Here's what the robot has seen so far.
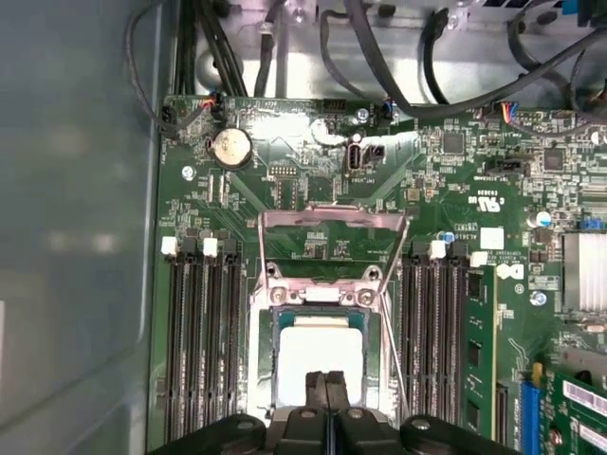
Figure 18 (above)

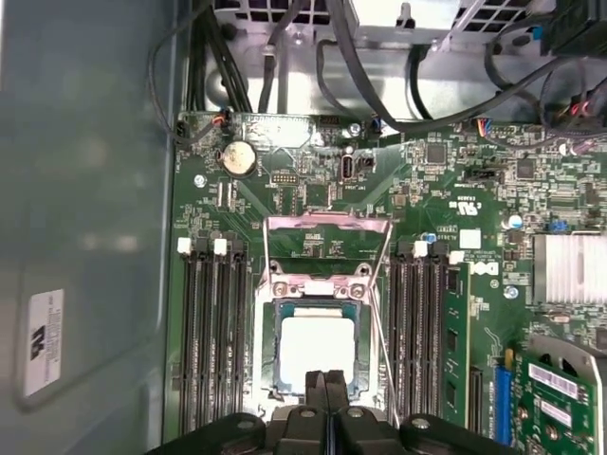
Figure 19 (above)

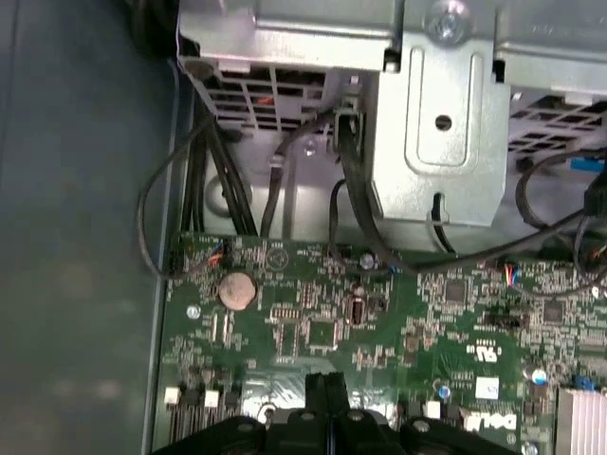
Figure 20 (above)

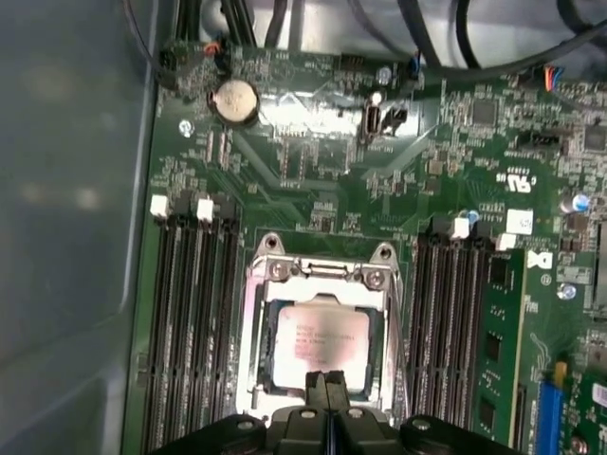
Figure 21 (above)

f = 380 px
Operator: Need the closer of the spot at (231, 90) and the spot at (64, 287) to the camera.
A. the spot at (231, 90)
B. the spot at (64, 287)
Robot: B.
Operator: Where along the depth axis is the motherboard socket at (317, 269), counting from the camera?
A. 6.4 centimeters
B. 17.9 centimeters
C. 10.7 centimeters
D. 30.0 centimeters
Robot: B.
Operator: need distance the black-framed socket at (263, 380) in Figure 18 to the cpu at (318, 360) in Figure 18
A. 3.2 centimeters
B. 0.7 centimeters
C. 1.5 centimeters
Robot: A.
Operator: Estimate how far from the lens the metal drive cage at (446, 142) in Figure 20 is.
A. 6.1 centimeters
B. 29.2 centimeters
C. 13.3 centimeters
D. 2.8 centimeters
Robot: C.
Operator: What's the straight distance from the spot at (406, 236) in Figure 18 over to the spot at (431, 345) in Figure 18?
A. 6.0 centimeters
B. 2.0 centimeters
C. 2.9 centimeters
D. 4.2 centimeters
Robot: A.
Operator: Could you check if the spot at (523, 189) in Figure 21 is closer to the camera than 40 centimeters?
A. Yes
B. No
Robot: A.
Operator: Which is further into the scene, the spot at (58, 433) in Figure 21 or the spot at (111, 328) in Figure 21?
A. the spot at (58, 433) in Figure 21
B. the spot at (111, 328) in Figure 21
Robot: B.
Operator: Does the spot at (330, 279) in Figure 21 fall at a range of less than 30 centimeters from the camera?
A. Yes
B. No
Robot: A.
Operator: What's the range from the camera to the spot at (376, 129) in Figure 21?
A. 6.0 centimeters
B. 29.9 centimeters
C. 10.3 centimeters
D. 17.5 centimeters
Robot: D.
